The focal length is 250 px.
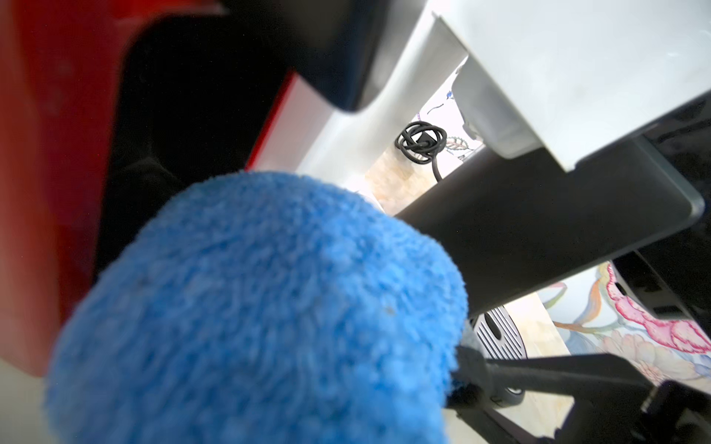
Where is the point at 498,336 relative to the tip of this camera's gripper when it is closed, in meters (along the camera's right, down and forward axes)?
(0.154, 0.068, 0.166)

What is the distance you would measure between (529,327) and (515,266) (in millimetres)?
266

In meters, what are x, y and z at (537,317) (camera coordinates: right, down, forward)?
(0.311, 0.160, 0.417)

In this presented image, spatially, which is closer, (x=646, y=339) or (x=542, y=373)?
(x=542, y=373)

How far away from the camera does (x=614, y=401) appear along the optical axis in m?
0.089

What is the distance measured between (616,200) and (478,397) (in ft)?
0.483

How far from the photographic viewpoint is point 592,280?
1.602ft

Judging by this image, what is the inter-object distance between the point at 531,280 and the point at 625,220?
2.52 inches

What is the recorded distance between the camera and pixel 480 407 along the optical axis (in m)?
0.104

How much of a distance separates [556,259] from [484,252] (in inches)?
1.76

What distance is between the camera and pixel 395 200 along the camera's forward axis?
0.319 meters

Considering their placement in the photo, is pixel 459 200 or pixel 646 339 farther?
pixel 646 339

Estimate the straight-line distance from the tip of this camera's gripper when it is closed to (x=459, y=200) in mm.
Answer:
156

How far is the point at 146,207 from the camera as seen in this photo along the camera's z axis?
134 millimetres

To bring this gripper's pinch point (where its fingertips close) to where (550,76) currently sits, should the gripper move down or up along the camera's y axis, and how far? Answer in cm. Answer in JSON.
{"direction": "up", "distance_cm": 9.2}

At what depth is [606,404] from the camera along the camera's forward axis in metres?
0.090

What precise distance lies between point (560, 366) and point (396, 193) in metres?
0.251

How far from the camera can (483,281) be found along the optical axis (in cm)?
20.4

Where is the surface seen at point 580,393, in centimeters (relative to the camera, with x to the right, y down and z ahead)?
(8.4, 6.1, 9.2)

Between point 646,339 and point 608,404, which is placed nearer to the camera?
point 608,404

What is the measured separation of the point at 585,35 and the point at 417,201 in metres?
0.181

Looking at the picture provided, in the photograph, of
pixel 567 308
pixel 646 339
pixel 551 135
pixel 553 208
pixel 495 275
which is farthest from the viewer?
pixel 567 308

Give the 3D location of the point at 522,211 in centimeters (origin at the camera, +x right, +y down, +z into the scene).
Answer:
(12.4, -0.3, 18.1)

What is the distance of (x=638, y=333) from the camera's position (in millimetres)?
430

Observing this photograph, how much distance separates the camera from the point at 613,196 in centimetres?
15.5

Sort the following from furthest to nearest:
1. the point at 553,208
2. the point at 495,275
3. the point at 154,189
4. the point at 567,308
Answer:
1. the point at 567,308
2. the point at 495,275
3. the point at 553,208
4. the point at 154,189

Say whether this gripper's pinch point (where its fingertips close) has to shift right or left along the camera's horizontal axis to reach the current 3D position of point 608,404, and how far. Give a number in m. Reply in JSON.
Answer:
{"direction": "right", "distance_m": 0.093}
